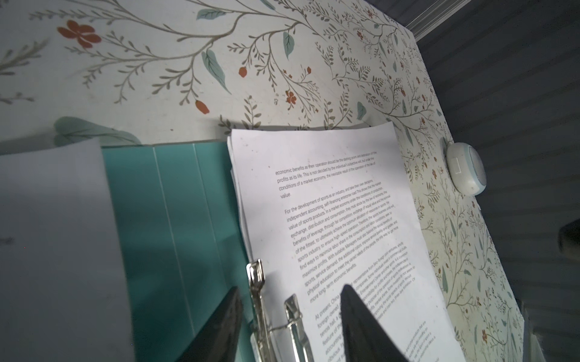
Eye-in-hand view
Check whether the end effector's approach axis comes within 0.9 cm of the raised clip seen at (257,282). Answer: no
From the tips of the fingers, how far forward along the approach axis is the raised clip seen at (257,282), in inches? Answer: 0.6 in
